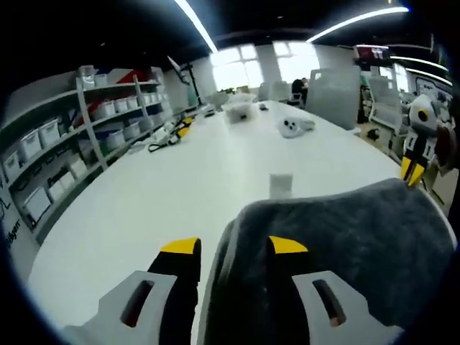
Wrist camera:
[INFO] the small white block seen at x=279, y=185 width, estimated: 0.03 meters
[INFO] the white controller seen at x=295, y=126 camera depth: 0.40 meters
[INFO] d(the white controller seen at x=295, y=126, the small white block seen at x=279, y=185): 0.29 meters
